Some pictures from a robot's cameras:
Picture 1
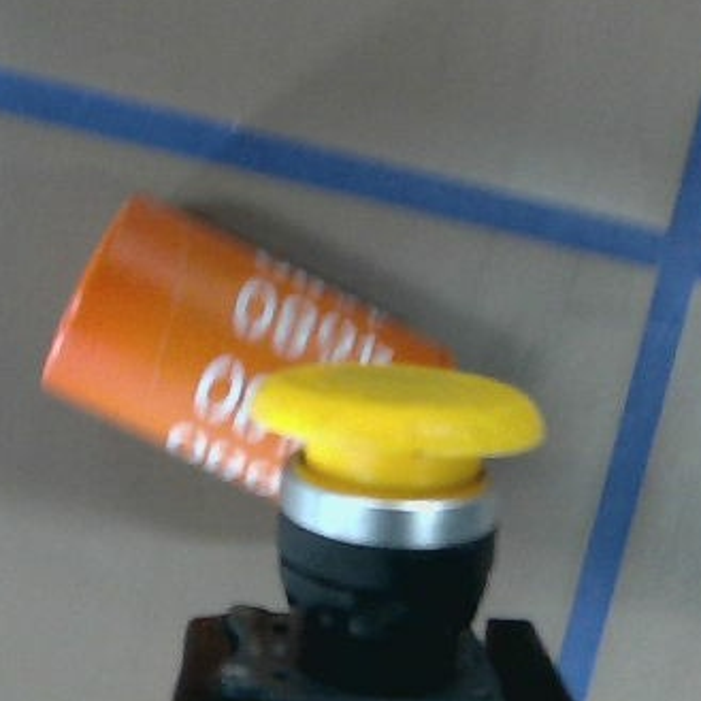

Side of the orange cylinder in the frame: left.
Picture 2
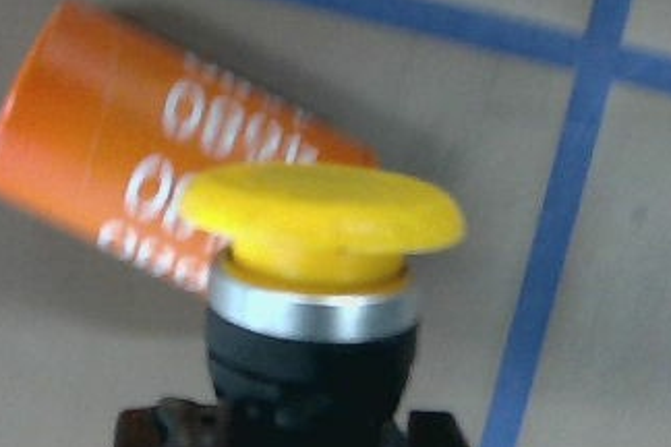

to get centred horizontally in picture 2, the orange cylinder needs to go right.
